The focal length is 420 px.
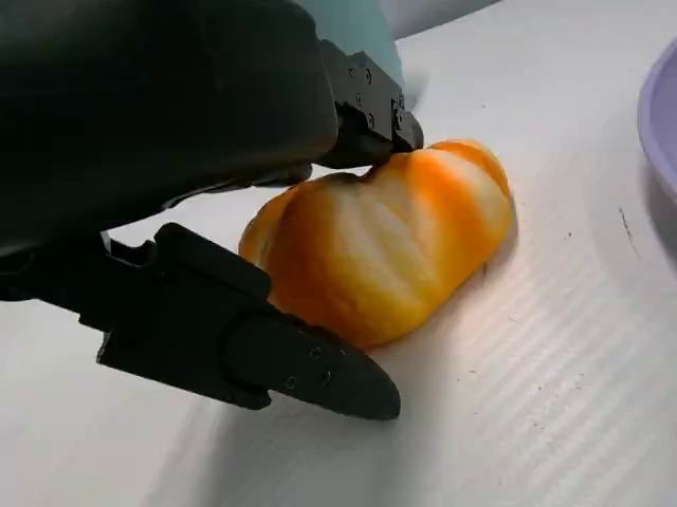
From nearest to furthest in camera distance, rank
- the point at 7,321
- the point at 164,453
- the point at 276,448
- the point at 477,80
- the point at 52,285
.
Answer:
the point at 52,285 < the point at 276,448 < the point at 164,453 < the point at 477,80 < the point at 7,321

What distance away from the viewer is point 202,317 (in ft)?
0.282

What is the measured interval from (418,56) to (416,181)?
26.3cm

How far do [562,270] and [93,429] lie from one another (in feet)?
0.692

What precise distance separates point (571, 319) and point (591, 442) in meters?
0.035

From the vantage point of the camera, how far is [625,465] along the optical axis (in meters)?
0.089

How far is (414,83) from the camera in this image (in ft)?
1.018

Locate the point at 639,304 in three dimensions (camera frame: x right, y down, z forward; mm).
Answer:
(80, 14, 112)

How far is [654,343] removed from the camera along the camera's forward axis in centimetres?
10.3

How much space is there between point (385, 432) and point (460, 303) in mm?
49

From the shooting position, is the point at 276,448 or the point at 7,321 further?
the point at 7,321

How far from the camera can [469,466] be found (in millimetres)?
103

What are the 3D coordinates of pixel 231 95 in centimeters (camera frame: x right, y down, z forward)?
(-1.8, -2.5, 6.5)

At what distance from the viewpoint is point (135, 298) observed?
0.079m

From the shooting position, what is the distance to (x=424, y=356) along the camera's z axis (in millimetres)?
134

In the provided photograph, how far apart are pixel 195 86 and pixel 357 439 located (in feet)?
0.345

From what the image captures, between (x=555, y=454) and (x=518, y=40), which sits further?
(x=518, y=40)

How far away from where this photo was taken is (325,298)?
0.126 metres

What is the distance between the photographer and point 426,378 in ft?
0.418

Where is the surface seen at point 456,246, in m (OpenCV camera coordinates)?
(0.036, -0.003, 0.133)

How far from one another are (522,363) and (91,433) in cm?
19.0

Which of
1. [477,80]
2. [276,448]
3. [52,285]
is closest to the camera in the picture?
[52,285]

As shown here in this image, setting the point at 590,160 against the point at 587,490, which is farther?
the point at 590,160
